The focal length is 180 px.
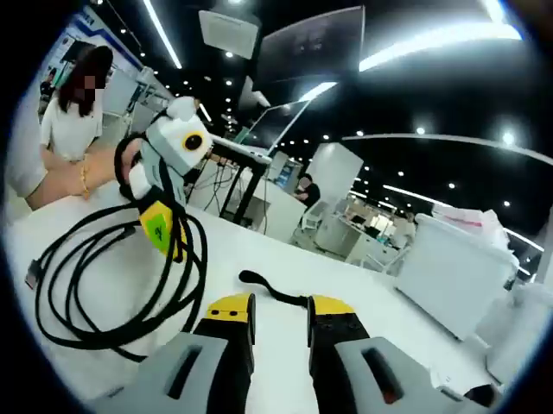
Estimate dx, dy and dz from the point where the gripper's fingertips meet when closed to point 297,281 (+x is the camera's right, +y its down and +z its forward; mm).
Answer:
(8, 77, 182)

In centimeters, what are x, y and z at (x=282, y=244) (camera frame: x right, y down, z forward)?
(-1.2, 9.7, 47.5)

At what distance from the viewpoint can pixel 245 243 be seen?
362mm

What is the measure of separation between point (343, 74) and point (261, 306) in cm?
61.9

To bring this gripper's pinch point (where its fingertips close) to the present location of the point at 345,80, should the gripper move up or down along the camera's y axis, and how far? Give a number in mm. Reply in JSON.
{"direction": "up", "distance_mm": 455}

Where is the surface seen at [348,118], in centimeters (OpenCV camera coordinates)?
(141.0, -203.7, 364.3)

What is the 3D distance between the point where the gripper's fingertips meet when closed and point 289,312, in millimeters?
116

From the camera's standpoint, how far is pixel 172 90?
4.31 m

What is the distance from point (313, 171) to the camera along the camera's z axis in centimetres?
503.1

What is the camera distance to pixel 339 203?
4073mm

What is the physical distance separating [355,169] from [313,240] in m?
2.51

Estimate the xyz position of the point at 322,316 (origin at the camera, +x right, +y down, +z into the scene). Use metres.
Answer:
(0.018, 0.053, 0.077)

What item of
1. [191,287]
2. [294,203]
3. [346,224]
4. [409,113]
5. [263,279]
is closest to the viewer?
[191,287]

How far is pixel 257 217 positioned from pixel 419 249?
1763 mm

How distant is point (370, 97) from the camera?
8.512ft

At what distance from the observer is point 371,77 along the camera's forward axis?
207.5 cm

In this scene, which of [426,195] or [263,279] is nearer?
[263,279]

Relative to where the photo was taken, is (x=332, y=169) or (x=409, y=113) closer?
(x=409, y=113)

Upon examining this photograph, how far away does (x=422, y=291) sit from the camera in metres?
0.42

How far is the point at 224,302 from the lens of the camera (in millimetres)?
86

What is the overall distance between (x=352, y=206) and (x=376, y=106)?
2346 mm

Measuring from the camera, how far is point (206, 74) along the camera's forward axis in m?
3.62

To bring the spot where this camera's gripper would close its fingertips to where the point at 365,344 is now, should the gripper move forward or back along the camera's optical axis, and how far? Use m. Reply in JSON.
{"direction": "back", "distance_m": 0.077}

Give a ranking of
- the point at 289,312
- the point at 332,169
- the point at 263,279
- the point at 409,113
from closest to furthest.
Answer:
the point at 289,312 < the point at 263,279 < the point at 409,113 < the point at 332,169

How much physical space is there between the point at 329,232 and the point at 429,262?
3392 mm

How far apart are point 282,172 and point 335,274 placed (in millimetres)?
5333

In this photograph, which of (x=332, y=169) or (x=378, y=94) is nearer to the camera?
(x=378, y=94)
